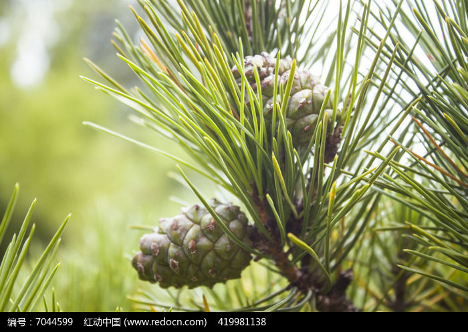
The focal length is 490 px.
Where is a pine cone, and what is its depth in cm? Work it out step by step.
Position in the image: (194, 248)
Edge pixels: (133, 266), (248, 232)
Span in the image = √((248 - 133)² + (266 - 232)²) = 120 px
Real span ≈ 5.2 cm
Distance = focal length × real span / span in the image = 490 × 5.2 / 120 = 21.2 cm
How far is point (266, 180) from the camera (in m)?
0.212
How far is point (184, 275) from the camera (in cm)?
21.2
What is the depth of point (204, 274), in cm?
21.2
